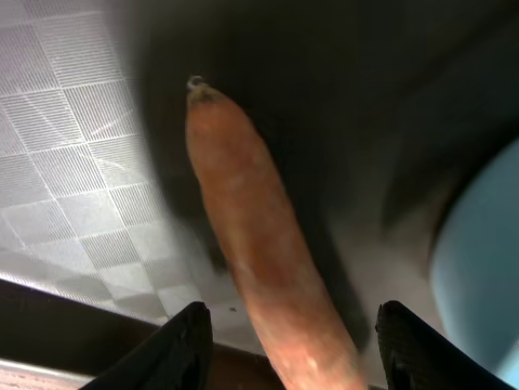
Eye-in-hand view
Check whether the carrot at x=256, y=226 sits less than 0.63 inches away from the jaw tips. -> nope
